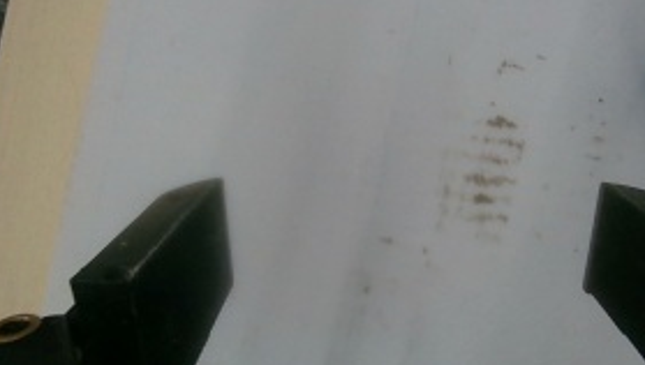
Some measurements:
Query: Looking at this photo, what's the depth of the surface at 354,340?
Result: 11.6 in
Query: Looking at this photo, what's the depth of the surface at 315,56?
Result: 12.2 in
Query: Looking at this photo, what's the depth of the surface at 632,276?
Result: 3.4 in
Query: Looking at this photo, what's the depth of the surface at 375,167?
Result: 11.7 in
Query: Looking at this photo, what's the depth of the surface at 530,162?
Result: 11.0 in
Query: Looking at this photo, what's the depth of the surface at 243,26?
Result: 12.6 in
